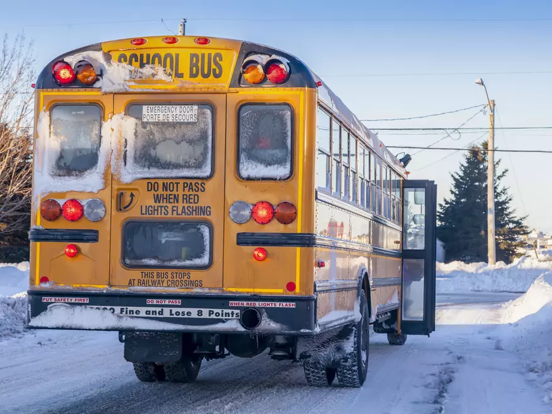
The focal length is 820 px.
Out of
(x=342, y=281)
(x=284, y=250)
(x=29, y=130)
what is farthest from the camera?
(x=29, y=130)

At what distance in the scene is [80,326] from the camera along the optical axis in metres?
6.66

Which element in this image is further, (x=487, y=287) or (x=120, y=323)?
(x=487, y=287)

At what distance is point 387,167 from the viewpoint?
37.7 feet

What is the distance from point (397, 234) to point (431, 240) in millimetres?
737

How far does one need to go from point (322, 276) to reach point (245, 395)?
5.40 feet

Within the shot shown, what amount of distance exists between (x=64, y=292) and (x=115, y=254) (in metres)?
0.53

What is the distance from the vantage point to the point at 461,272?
41930 millimetres

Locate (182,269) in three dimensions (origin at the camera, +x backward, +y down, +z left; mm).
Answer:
(-6657, 513, 767)

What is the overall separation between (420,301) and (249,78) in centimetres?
711

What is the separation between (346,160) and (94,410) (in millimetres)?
3450

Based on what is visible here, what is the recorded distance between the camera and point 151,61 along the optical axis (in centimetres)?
687

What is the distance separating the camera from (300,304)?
21.5 feet

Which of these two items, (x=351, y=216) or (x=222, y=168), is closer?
(x=222, y=168)

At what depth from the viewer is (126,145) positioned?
22.4 feet

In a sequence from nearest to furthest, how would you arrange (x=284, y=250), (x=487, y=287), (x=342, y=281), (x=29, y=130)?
(x=284, y=250)
(x=342, y=281)
(x=29, y=130)
(x=487, y=287)

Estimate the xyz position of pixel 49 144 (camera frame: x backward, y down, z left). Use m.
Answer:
(-6.94, -0.54, 1.93)

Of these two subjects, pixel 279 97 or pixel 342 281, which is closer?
pixel 279 97

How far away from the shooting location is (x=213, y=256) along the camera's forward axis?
6.64 meters

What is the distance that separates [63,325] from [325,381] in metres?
2.98

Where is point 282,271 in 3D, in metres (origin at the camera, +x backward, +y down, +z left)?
(-6.57, 0.52, -0.05)

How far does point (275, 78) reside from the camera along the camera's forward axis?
6.77 m

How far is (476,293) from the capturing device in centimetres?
3254
